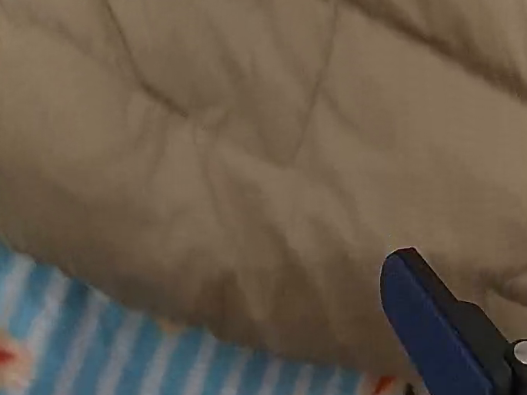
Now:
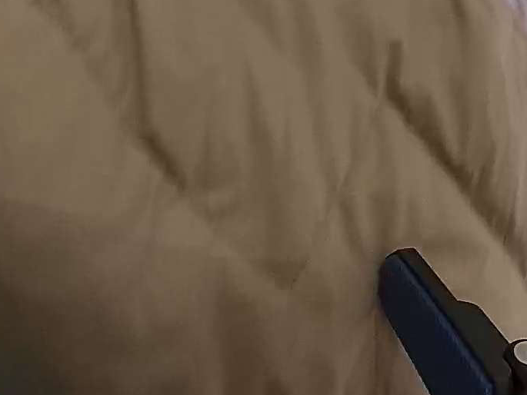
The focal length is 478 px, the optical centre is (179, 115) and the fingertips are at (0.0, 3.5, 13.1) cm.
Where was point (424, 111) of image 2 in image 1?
[381, 3]
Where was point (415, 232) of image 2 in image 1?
[404, 102]
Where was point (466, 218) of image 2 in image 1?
[460, 80]
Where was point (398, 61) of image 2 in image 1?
out of view
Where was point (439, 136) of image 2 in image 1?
[403, 19]
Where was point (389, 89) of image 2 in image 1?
out of view
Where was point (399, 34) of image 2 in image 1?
out of view
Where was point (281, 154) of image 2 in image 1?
[251, 74]
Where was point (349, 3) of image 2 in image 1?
out of view
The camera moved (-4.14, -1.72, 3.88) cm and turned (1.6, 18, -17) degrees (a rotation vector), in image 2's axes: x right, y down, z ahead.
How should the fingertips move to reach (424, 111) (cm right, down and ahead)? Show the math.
In image 1: (381, 3)
Lens distortion: large, but it has little effect on this depth
Without the rotation = (381, 3) rotated by (-1.6, -18, 17) degrees = (241, 63)
Shift in x = 241 − 424 = -183 px
Pixels from centre = 241 − 179 = 62 px
Depth = (focal length × move right − pixels from centre × move ahead) ÷ shift = (478 × (-4.14) − 62 × 3.88) ÷ (-183) = (-1978.92 − 240.56) ÷ (-183) = -2219.48 ÷ (-183) = 12.1 cm
Right of the camera ≈ 6.8 cm
Down from the camera ≈ -0.1 cm
Offset = (right, down, depth) − fingertips = (6.8, -0.1, 12.1) − (0.0, 3.5, 13.1) = (6.8, -3.6, -1.0) cm
Would the fingertips close on that exact spot? no
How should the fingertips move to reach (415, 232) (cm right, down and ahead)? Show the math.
In image 1: (404, 102)
Lens distortion: large, but it has little effect on this depth
Without the rotation = (404, 102) rotated by (-1.6, -18, 17) degrees = (234, 155)
Shift in x = 234 − 415 = -181 px
Pixels from centre = 234 − 179 = 55 px
Depth = (focal length × move right − pixels from centre × move ahead) ÷ shift = (478 × (-4.14) − 55 × 3.88) ÷ (-181) = (-1978.92 − 213.4) ÷ (-181) = -2192.32 ÷ (-181) = 12.1 cm
Right of the camera ≈ 6.7 cm
Down from the camera ≈ 3.3 cm
Offset = (right, down, depth) − fingertips = (6.7, 3.3, 12.1) − (0.0, 3.5, 13.1) = (6.7, -0.2, -1.0) cm
Would the fingertips close on that exact spot? no
